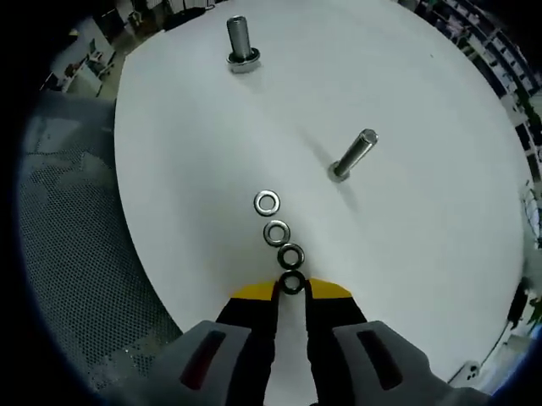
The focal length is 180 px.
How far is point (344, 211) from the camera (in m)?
0.130
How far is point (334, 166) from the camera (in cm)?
13.6
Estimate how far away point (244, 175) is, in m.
0.134
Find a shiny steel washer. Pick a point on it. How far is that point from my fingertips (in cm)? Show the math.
Where the fingertips would meet: pixel (299, 275), depth ≈ 12.8 cm
Shiny steel washer: pixel (266, 194), depth ≈ 13.1 cm
Forward = object depth - fingertip depth = 13.1 - 12.8 = 0.3 cm
Right of the fingertips ≈ -2.5 cm
Down from the fingertips ≈ -6.1 cm
Total distance = √(forward² + right² + down²) = √(0.3² + (-2.5)² + (-6.1)²) = 6.6 cm
